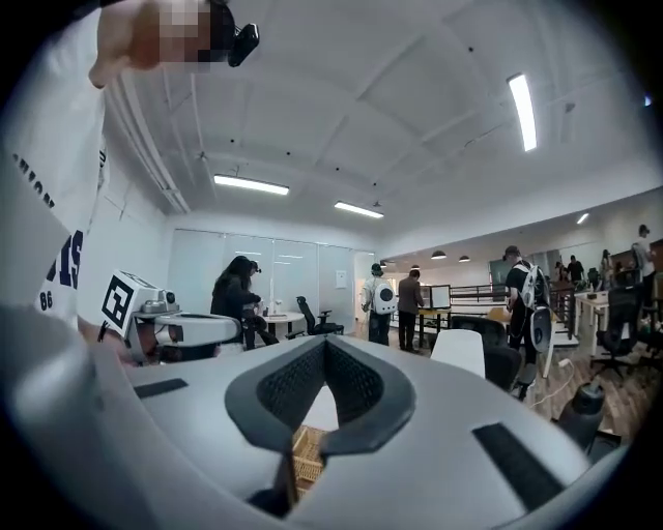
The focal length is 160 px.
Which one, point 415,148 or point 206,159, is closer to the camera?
point 206,159

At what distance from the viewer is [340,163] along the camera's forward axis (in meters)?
2.981

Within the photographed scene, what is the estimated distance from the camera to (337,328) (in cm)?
317.5

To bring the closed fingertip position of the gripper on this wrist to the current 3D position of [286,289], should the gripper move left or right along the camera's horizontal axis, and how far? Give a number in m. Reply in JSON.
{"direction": "left", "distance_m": 0.941}

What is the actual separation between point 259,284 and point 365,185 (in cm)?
338.9

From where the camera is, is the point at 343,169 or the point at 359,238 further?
the point at 359,238

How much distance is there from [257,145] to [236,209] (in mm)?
1459

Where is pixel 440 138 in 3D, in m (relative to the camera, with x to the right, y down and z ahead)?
(2.046, -2.251, 2.040)

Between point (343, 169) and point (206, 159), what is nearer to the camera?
point (206, 159)

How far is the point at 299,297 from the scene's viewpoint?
10.961 ft

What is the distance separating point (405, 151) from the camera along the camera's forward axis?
8.307 feet

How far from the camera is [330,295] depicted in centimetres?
395.1

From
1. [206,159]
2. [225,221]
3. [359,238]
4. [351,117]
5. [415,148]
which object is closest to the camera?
[206,159]

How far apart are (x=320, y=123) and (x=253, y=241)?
8.711ft

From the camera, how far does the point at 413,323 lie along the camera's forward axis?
2.478 metres

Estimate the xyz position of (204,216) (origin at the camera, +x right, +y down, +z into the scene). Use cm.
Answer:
(-266.6, -96.7, 280.2)

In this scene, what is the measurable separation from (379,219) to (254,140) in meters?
4.169

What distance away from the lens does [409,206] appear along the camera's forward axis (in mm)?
3939

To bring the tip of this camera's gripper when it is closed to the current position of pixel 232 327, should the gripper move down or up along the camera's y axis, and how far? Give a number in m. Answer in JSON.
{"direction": "down", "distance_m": 0.029}

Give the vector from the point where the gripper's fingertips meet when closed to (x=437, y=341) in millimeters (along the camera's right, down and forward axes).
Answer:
(377, 217, 328)

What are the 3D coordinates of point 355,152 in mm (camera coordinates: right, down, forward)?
(541, -2144, 2697)

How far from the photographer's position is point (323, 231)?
410.7cm

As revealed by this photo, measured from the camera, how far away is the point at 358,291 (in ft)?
14.543

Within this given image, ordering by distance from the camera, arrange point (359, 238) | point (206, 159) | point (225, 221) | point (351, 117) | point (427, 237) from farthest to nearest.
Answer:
point (359, 238)
point (427, 237)
point (225, 221)
point (351, 117)
point (206, 159)

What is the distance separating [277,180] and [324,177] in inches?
42.61

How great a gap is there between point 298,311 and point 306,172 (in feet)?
9.956

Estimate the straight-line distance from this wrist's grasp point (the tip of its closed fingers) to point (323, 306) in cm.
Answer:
386.0
